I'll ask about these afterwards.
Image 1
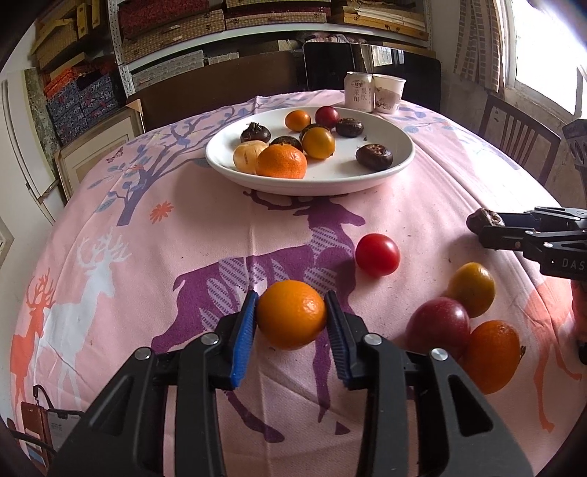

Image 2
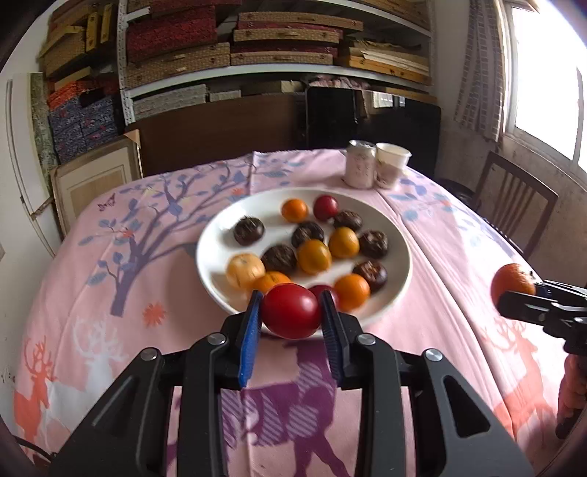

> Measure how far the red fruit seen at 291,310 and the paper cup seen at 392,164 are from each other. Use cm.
40.1
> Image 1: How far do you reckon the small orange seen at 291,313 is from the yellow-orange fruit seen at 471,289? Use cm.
11.0
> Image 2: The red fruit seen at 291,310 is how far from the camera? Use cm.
10.4
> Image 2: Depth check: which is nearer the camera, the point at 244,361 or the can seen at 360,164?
point at 244,361
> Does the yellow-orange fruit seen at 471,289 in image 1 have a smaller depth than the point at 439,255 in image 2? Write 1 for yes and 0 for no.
1
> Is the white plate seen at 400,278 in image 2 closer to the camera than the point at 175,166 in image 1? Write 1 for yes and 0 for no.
1
